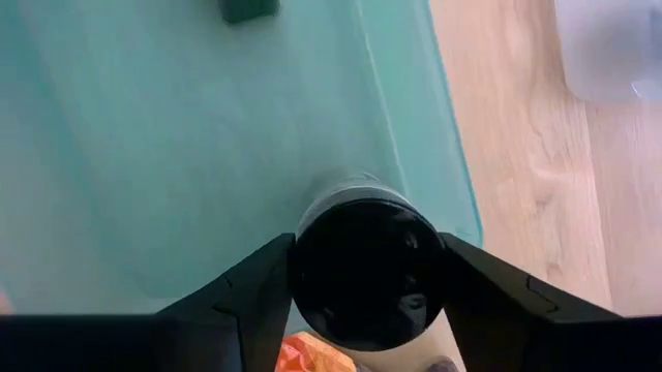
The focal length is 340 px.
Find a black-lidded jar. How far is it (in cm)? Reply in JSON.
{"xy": [364, 261], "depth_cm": 9.2}
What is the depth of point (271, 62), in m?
0.185
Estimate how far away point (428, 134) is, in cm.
20.3
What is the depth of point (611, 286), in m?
0.239
